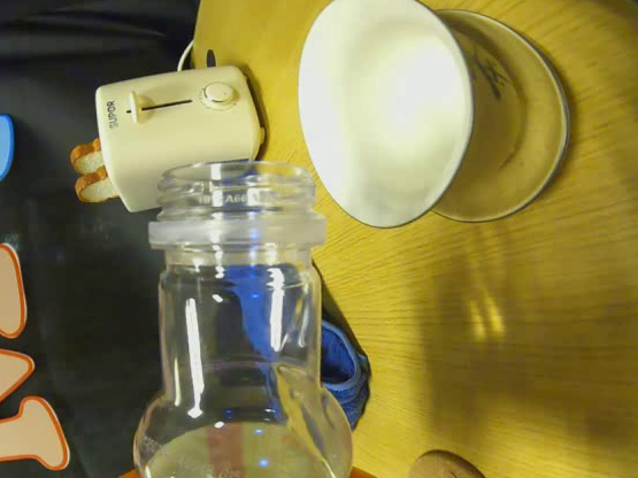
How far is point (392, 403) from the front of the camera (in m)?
0.29

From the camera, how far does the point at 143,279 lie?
536mm

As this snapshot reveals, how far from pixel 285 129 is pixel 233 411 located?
34.4 centimetres

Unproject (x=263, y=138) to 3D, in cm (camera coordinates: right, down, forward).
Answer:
(-6.3, -14.3, 43.9)

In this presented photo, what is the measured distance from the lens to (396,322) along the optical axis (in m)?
0.27

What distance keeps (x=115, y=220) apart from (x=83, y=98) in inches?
11.69

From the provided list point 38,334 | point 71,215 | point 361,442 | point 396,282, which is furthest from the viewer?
point 71,215

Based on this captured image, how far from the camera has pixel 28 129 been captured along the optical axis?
495 millimetres

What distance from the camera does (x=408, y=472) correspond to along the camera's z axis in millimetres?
262

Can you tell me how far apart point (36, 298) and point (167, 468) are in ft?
1.74

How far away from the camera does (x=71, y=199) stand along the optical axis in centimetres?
51.4

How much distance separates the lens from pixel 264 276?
0.08m

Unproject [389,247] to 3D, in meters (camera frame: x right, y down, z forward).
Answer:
(0.052, 0.006, 0.273)

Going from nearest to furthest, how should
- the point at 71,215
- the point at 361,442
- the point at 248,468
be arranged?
1. the point at 248,468
2. the point at 361,442
3. the point at 71,215

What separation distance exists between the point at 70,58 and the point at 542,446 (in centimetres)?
91.8

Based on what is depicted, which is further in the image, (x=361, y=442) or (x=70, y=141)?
(x=70, y=141)

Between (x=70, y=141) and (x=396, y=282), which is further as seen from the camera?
(x=70, y=141)

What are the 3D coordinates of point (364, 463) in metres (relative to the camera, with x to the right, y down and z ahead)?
(0.064, 0.281, 0.343)

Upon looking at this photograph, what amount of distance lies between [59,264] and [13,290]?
0.292ft

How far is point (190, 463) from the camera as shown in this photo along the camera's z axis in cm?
7.1

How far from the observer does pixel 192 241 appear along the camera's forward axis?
8.1 cm

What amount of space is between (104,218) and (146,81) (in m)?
0.30

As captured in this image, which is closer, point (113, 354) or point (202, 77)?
point (202, 77)
